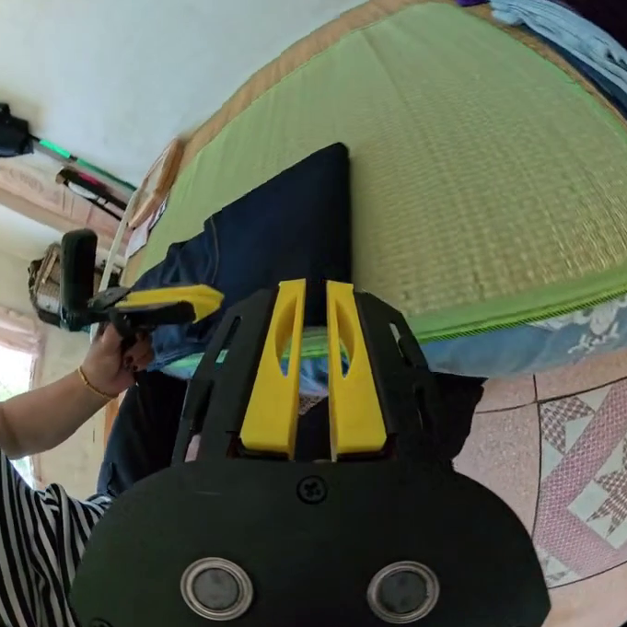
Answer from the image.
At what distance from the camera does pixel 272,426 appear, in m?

0.066 meters

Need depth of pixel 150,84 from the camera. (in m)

0.792 meters

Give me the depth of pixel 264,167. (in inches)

21.2 inches

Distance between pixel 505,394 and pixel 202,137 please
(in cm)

165.1 centimeters

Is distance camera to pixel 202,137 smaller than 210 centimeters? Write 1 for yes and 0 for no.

1

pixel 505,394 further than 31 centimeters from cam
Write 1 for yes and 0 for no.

1

